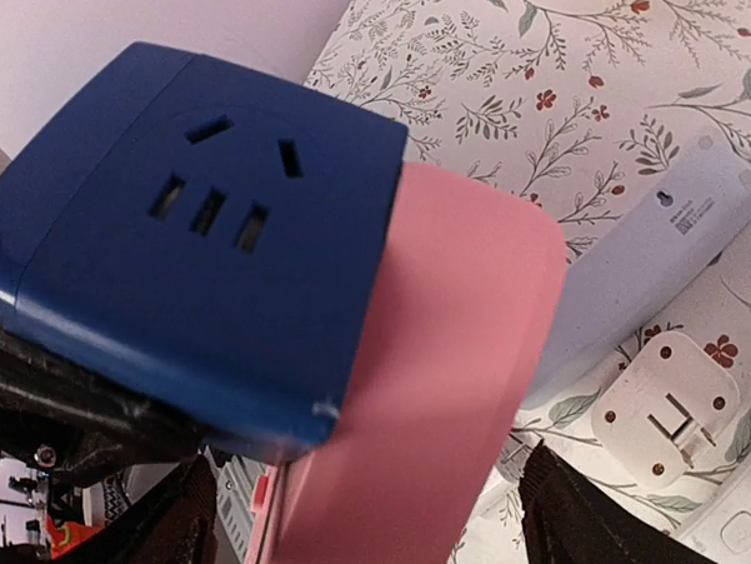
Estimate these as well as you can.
Q1. If the pink block near (474, 264) is dragged toward the white adapter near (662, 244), which side of the pink block near (474, 264) leads, left or right?
A) left
B) right
A1. B

Q2. Does the white adapter miss out on being the more distant of it and the pink block near (474, 264) from the lens?
A) yes
B) no
A2. B

Q3. If this photo were rotated a full 360 degrees, would the pink block near (474, 264) end up to the right or left of the white adapter?
A) left
B) right
A3. A

